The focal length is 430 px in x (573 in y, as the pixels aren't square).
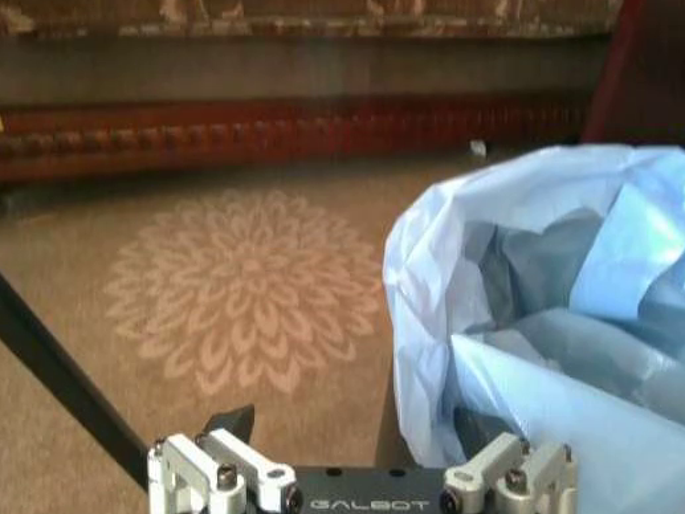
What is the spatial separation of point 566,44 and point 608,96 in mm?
473

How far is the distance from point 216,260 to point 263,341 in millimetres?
175

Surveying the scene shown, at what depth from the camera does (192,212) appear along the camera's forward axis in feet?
2.709

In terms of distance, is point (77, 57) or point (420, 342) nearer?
point (420, 342)

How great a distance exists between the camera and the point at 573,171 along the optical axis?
0.271 m

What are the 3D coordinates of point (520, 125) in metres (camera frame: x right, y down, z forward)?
(0.429, -0.239, 1.060)

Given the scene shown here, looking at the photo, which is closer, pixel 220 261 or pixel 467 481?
pixel 467 481

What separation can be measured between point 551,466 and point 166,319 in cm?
57.9

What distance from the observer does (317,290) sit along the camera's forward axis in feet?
2.300

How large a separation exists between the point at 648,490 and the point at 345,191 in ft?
2.703

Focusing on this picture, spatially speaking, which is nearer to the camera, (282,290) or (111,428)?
(111,428)

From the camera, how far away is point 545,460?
0.135 metres

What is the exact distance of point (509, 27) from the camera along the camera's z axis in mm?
842

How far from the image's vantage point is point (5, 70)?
62.3 centimetres

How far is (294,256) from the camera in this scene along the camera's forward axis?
0.762 meters

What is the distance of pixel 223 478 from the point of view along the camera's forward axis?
12.5 centimetres

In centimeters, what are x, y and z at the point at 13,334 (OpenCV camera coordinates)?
(-19.3, 3.4, 24.8)

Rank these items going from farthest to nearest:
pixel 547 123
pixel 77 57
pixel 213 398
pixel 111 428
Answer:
pixel 547 123
pixel 77 57
pixel 213 398
pixel 111 428

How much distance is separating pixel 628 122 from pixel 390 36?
0.383 m

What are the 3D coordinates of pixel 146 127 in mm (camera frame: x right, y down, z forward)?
(-329, -162, 723)

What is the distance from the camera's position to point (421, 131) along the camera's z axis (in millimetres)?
948

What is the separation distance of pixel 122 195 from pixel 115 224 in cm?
8.5

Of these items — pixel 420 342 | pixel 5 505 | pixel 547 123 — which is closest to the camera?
pixel 420 342
